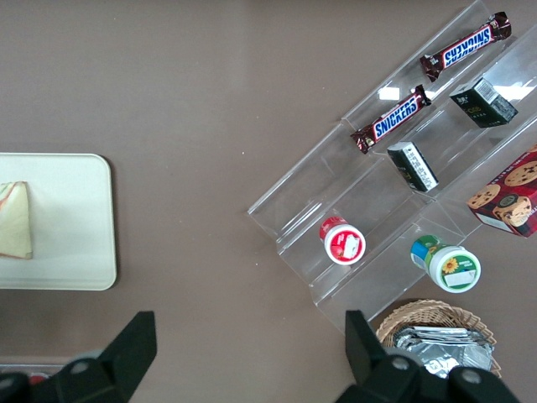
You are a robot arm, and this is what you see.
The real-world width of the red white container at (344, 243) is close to 45mm.
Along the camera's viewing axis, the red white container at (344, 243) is 405mm out.
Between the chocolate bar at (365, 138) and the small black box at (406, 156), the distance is 85mm.
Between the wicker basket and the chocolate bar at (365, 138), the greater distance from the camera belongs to the wicker basket.
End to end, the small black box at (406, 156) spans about 79mm.
